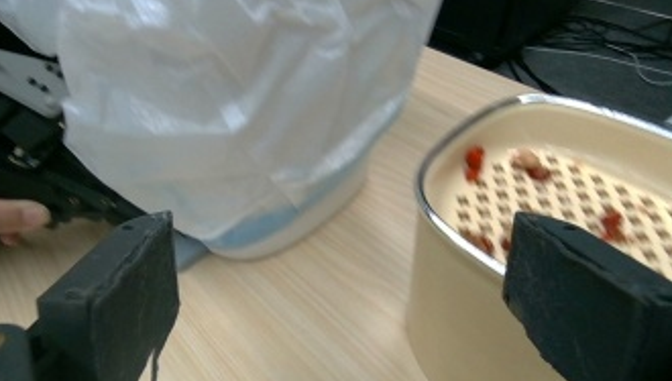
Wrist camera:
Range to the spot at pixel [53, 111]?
The depth of the spot at pixel [53, 111] is 25.2 cm.
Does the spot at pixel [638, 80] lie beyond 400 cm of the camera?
No.
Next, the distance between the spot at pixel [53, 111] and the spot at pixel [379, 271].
Measured point to point, the spot at pixel [53, 111] and the spot at pixel [379, 271] are 24.2 cm apart.
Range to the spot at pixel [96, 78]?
The spot at pixel [96, 78] is at a depth of 20.7 cm.
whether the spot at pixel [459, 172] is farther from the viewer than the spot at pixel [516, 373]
Yes.
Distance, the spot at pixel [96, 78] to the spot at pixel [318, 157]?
The Euclidean distance from the spot at pixel [96, 78] to the spot at pixel [318, 157] measures 12.9 cm.
